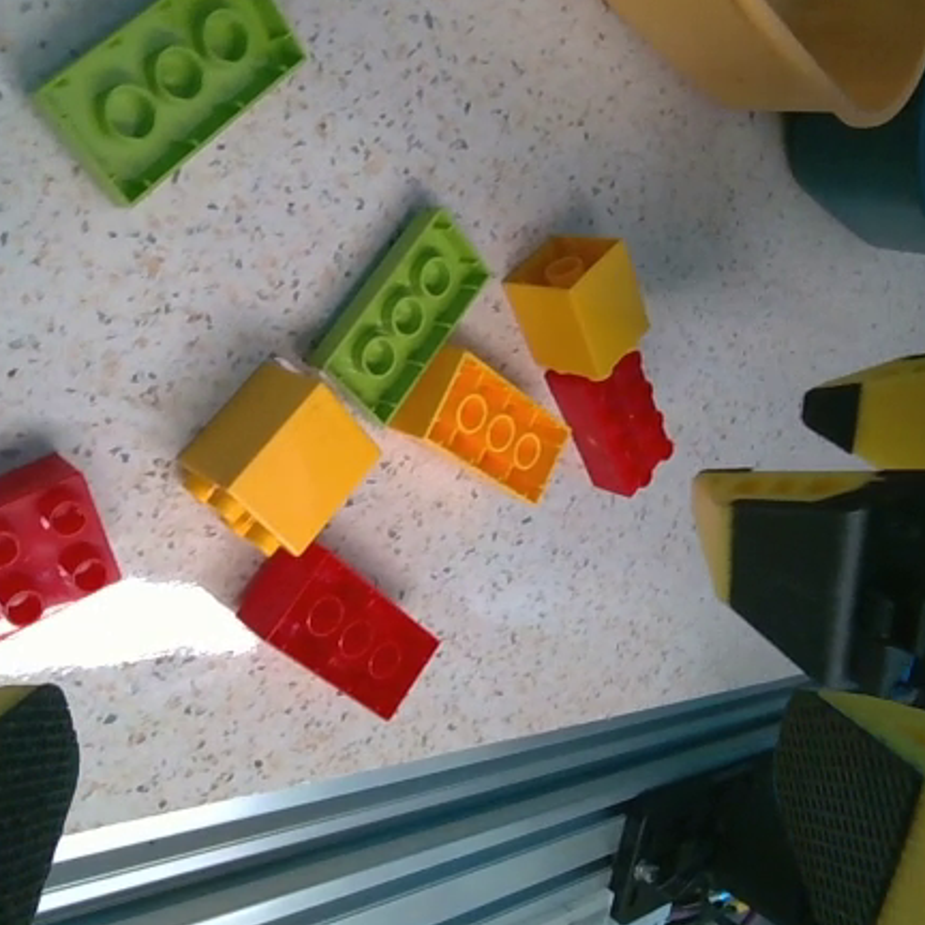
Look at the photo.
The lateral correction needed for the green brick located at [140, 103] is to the left.
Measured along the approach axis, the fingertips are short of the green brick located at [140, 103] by 14.2 cm.
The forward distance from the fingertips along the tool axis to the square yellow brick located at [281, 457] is 12.2 cm.
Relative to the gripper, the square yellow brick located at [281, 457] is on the left.
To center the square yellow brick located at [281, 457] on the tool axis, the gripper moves 3.8 cm left and 3.3 cm down.
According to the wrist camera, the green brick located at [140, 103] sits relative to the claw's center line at 5.1 cm up.
